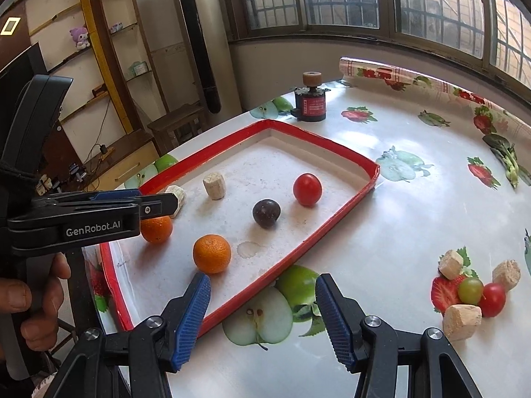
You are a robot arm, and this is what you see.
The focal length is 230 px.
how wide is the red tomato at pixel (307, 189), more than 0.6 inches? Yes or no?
yes
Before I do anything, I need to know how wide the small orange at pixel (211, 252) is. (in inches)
A grasp on the small orange at pixel (211, 252) requires a jaw opening of about 1.3 inches.
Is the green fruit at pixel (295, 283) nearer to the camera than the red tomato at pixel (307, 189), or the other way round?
Of the red tomato at pixel (307, 189) and the green fruit at pixel (295, 283), the camera is closer to the green fruit.
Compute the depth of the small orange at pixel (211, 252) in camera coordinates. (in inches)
Relative to the camera, the small orange at pixel (211, 252) sits at a depth of 7.2 inches.
